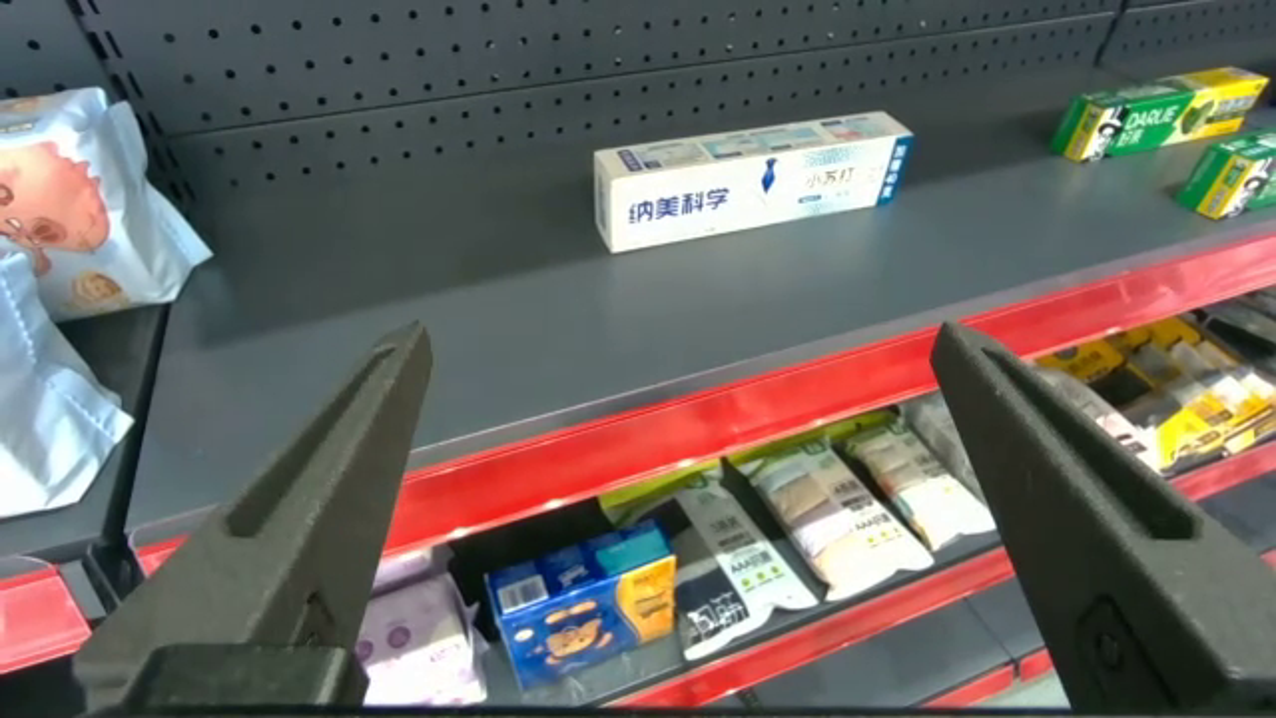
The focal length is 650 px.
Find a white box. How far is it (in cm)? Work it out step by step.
Pixel: (754, 184)
Edge pixels: (747, 130), (760, 226)
Apparent span = sqrt((760 - 747)^2 + (226 - 130)^2) = 97 px
Real span ≈ 6.6 cm
Depth = focal length * real span / apparent span = 650 * 6.6 / 97 = 44.2 cm
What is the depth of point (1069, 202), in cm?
49.7
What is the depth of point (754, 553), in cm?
70.3
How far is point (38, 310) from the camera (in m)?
0.285
